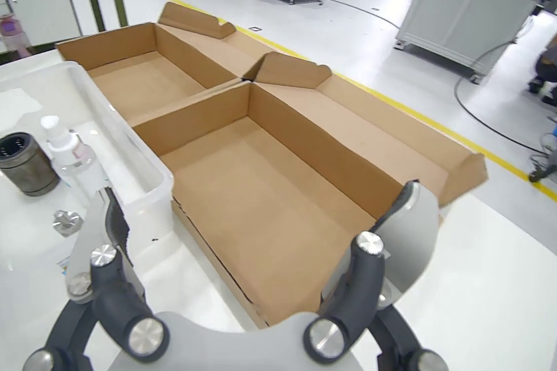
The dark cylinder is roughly 0.051 meters across.
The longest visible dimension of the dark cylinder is 0.085 meters.
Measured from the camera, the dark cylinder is 0.275 meters away.
